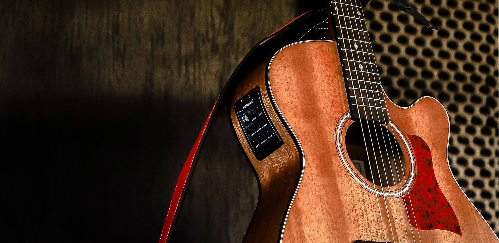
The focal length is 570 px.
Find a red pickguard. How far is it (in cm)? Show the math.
Position in the image: (428, 195)
Endpoints: (413, 135), (437, 229)
Span in pixels = √((437 - 413)² + (229 - 135)²) = 97 px
Actual span ≈ 12.6 cm
Depth = focal length × actual span / span in pixels = 570 × 12.6 / 97 = 74.0 cm
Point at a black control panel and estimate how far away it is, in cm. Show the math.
Position in the image: (257, 124)
Endpoints: (246, 94), (268, 155)
Span in pixels = √((268 - 246)² + (155 - 94)²) = 65 px
Actual span ≈ 8.5 cm
Depth = focal length × actual span / span in pixels = 570 × 8.5 / 65 = 74.5 cm
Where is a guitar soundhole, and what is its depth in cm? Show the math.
Position in the image: (375, 153)
Endpoints: (353, 123), (397, 183)
Span in pixels = √((397 - 353)² + (183 - 123)²) = 74 px
Actual span ≈ 10.4 cm
Depth = focal length × actual span / span in pixels = 570 × 10.4 / 74 = 80.1 cm
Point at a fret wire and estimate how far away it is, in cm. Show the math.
Position in the image: (368, 106)
Endpoints: (352, 104), (386, 108)
Span in pixels = √((386 - 352)² + (108 - 104)²) = 34 px
Actual span ≈ 4.6 cm
Depth = focal length × actual span / span in pixels = 570 × 4.6 / 34 = 77.1 cm
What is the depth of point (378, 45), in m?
1.051
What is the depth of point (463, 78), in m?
1.082
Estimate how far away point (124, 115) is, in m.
0.839
